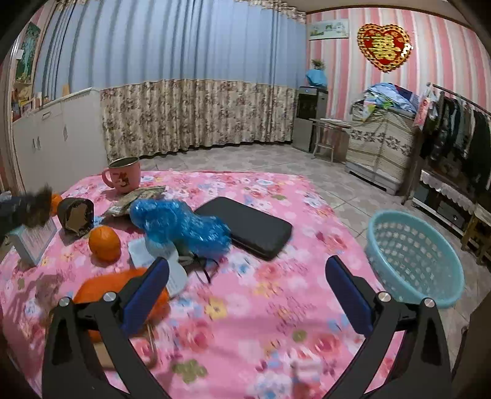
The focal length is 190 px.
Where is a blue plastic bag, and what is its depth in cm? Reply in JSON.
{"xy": [166, 222], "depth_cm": 19.4}
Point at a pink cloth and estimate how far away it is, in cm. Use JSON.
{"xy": [230, 337], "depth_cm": 14.5}
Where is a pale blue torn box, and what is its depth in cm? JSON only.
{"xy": [144, 251], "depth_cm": 18.5}
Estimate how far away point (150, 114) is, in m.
1.86
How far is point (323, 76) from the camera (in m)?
2.26
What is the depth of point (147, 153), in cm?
208.1
